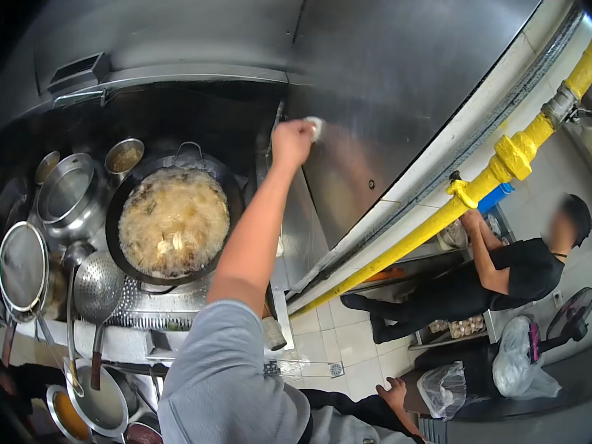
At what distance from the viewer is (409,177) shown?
0.853 feet

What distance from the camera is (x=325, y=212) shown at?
576mm

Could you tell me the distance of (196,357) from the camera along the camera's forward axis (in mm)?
169

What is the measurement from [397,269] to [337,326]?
651mm

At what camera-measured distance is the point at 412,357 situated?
137.6cm

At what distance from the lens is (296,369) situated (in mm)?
1206

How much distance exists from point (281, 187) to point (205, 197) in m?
0.384

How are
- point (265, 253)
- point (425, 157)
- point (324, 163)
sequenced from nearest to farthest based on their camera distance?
point (425, 157) → point (265, 253) → point (324, 163)

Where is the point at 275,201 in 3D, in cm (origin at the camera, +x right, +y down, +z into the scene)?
(-3.3, -3.3, 37.6)

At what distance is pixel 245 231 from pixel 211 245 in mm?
298

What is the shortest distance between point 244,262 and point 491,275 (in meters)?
0.869

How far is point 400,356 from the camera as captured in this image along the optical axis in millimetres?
1383

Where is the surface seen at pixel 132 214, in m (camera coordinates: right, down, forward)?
(-0.500, -0.028, 0.561)

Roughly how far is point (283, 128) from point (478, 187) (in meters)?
0.334

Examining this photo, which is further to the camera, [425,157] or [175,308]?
[175,308]

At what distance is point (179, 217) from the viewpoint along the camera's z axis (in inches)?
24.02

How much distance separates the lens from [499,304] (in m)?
0.603

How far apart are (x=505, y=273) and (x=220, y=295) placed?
0.929m

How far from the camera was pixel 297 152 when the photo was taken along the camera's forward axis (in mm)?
396

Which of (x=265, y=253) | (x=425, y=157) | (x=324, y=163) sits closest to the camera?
(x=425, y=157)

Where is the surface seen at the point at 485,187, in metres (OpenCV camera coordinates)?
(0.232, -0.046, 0.207)
